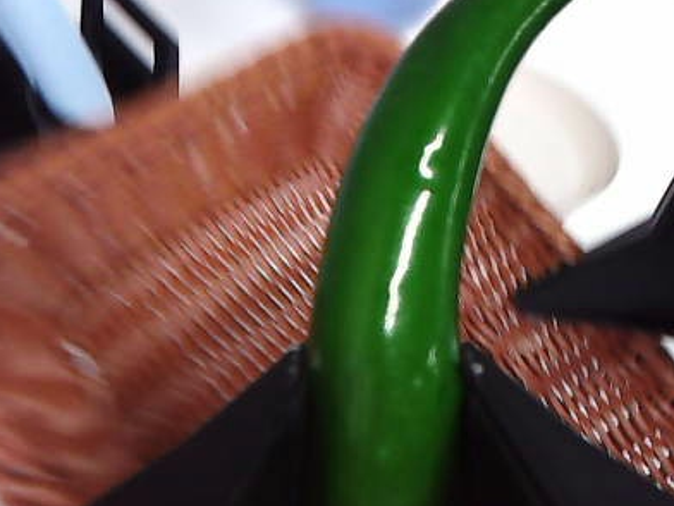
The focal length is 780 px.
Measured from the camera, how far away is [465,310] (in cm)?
35.4

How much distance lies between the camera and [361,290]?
0.365ft

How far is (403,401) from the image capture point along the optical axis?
0.351ft

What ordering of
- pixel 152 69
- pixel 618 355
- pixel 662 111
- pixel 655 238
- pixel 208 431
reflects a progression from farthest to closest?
pixel 662 111 > pixel 152 69 > pixel 618 355 > pixel 655 238 > pixel 208 431

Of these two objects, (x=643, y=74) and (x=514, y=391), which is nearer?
(x=514, y=391)

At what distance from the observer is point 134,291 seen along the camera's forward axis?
0.362 m

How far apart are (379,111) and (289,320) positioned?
0.252 meters

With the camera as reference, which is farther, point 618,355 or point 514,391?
point 618,355

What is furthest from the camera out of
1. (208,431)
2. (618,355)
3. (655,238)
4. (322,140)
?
(322,140)

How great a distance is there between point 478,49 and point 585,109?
1.813 feet

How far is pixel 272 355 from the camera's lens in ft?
1.186

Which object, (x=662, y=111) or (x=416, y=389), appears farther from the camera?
(x=662, y=111)

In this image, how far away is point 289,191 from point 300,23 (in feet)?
1.125

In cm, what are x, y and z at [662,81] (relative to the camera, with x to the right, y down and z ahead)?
(31.7, -16.6, 73.7)

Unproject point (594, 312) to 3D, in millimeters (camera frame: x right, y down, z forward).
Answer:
(100, 23, 301)

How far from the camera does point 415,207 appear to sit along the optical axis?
11.4 centimetres

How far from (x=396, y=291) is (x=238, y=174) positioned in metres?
0.284

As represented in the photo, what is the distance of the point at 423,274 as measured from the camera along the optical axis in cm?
11.2

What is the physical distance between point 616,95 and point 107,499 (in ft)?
2.304

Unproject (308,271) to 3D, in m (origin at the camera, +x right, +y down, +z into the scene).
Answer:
(-0.014, 0.009, 0.384)

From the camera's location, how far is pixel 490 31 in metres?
0.129

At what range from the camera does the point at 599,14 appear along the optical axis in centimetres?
80.7

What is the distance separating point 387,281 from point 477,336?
0.810ft
